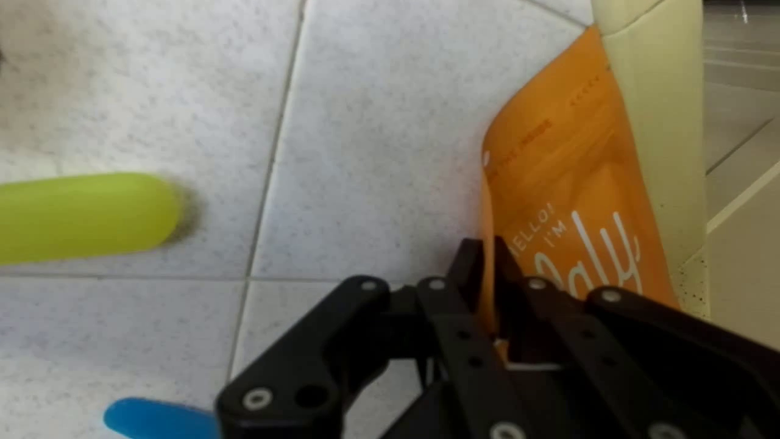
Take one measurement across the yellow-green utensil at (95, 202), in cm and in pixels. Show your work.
Real span ≈ 2.1 cm
Edges: (93, 174), (101, 255)
Span in pixels = √((101 − 93)² + (255 − 174)²) = 81 px
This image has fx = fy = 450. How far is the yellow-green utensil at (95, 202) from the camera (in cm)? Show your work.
Distance = focal length × real span ÷ span in pixels = 450 × 2.1 ÷ 81 = 11.7 cm
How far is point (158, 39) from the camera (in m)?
0.110
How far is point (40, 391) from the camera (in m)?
0.132
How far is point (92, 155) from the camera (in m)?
0.113
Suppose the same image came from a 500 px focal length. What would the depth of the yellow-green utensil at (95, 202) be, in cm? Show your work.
Distance = focal length × real span ÷ span in pixels = 500 × 2.1 ÷ 81 = 13.0 cm
